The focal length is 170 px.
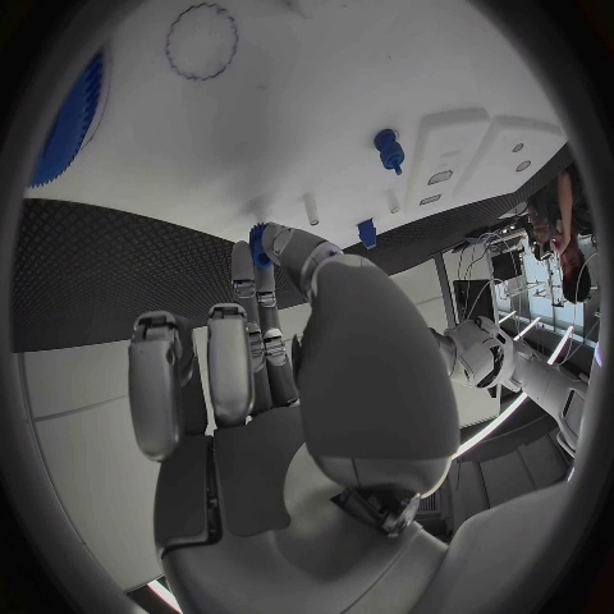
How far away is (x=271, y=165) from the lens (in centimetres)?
8.8

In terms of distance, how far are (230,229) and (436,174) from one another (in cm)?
18.6

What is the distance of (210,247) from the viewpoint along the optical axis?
0.507 ft

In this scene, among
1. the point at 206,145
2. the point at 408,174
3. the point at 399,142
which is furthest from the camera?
the point at 408,174

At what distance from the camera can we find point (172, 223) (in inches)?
3.95

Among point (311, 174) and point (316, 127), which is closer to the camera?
point (316, 127)

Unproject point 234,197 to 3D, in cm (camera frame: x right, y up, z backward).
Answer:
(-4.5, 5.8, -10.2)

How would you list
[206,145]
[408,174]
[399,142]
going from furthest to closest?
[408,174] > [399,142] > [206,145]

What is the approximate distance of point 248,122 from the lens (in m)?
0.059

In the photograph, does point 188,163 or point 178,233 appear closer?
point 188,163

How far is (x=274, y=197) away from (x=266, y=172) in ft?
0.079

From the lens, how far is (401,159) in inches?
3.18

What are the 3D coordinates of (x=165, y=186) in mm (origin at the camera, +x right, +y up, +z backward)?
(-75, 53, -69)

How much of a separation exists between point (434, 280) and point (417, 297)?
16.7 centimetres

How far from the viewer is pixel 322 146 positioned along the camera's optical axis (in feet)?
0.273

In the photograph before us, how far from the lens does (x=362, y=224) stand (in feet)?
0.616

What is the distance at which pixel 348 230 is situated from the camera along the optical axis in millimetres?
203

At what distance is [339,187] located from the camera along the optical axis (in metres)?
0.123

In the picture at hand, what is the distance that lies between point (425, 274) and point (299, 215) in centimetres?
130.0

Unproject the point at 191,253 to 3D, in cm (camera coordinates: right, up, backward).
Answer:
(-11.4, 4.3, -15.2)

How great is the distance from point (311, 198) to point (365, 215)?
0.078 metres
